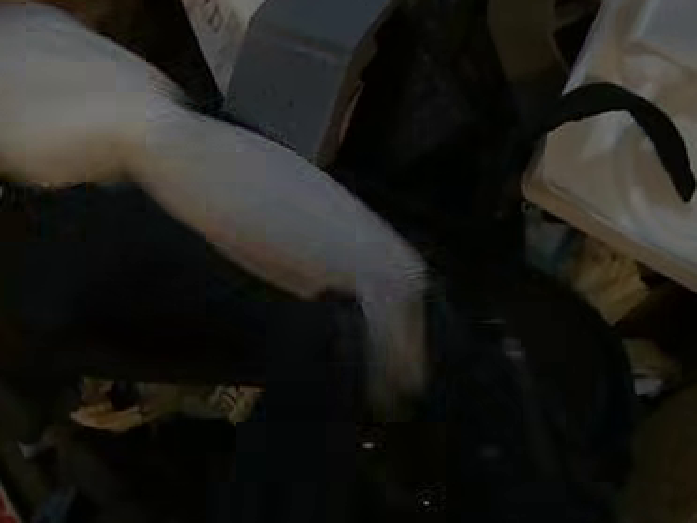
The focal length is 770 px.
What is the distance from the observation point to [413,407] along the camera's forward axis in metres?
0.10

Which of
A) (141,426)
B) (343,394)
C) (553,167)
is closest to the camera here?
(343,394)

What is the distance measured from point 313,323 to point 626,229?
0.616ft

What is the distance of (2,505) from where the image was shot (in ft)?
1.10

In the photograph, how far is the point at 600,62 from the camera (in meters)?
0.25

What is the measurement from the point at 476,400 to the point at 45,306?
0.14 m

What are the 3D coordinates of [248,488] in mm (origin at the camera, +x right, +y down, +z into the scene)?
(-10, 22, 75)

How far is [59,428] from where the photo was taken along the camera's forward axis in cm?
32.3

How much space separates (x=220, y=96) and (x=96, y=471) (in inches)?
6.19

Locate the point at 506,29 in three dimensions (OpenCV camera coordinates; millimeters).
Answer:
(54, -80, 258)

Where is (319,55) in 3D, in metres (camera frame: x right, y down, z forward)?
(-0.009, -0.067, 0.246)

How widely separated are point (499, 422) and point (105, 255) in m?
0.13

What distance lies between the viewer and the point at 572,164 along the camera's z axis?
0.25 meters

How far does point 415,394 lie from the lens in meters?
0.10

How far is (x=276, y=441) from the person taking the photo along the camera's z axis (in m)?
0.08

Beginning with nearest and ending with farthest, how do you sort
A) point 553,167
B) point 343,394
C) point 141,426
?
point 343,394
point 553,167
point 141,426

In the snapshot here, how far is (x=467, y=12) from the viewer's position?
0.877 ft

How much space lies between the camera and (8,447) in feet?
1.13

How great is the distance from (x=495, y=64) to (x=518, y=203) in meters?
0.05

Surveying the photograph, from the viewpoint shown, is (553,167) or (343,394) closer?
(343,394)

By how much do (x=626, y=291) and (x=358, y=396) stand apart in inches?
9.45

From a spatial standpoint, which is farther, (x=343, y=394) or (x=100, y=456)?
(x=100, y=456)
